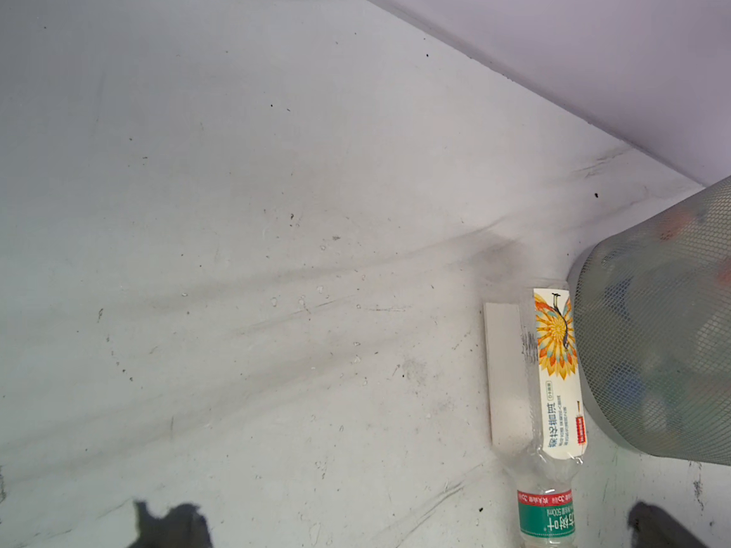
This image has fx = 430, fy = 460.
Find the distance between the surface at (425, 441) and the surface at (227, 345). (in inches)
6.1in.
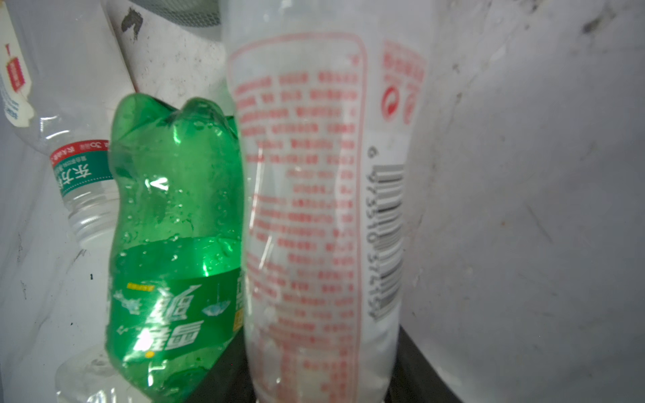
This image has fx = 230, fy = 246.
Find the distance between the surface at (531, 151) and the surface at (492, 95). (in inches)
0.9in.
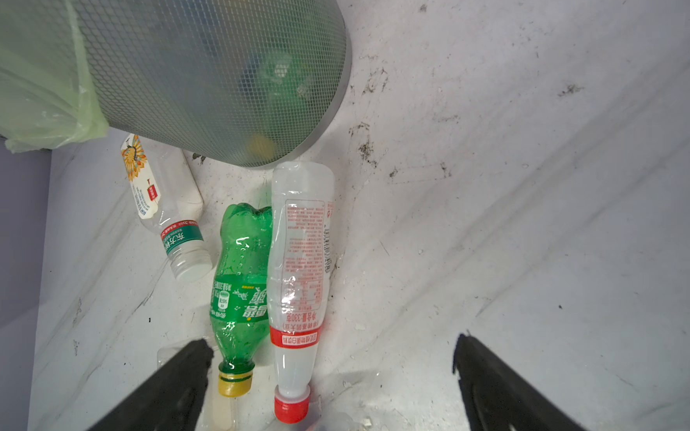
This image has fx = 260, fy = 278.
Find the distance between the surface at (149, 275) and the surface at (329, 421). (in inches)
12.6in.
